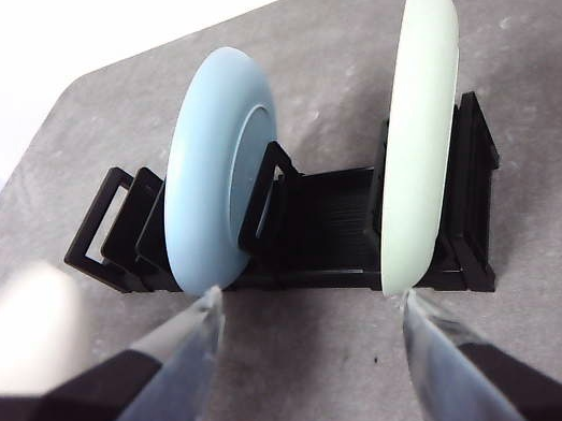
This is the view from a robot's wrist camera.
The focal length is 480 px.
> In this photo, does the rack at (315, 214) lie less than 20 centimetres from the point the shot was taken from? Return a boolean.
False
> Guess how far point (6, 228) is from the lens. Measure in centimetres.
82.9 centimetres
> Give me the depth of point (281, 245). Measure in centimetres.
43.7 centimetres
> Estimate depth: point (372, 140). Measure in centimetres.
47.9 centimetres
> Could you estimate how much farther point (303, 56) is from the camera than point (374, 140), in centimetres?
14.8 centimetres
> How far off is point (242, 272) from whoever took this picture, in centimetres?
42.0 centimetres
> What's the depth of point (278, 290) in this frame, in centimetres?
43.9 centimetres
